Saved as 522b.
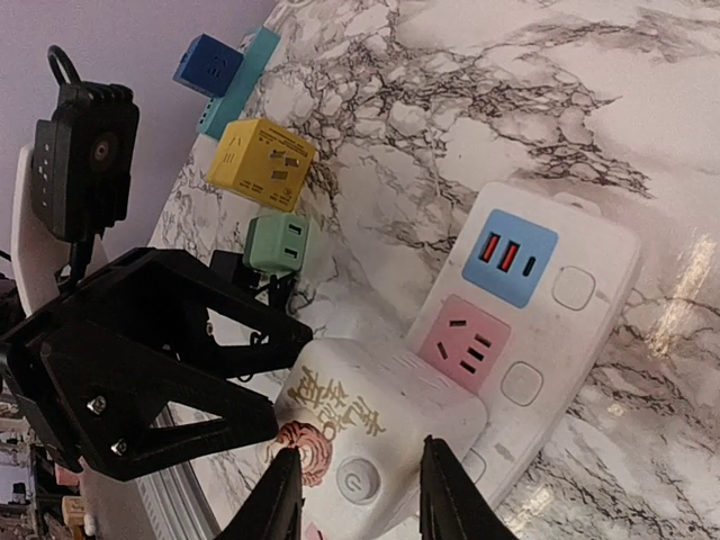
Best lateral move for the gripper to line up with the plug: left.
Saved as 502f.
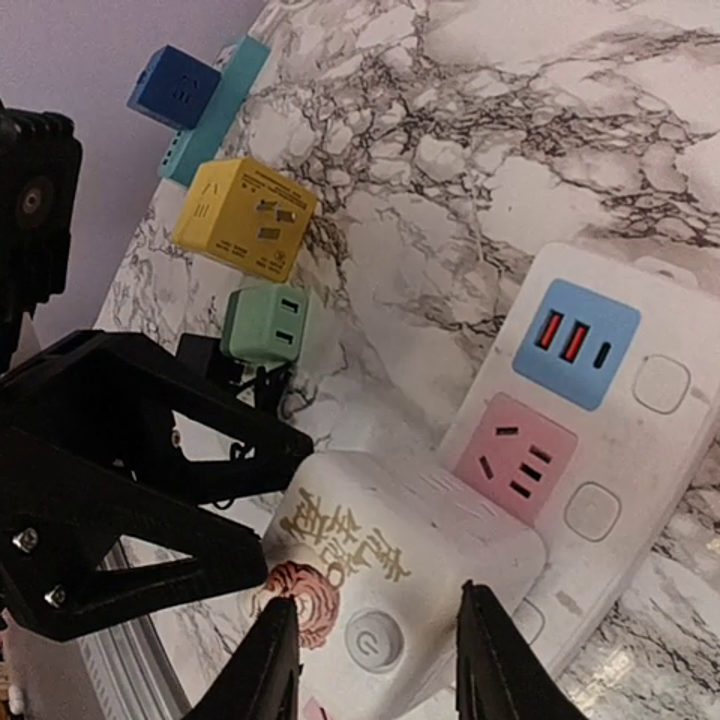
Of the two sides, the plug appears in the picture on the left.
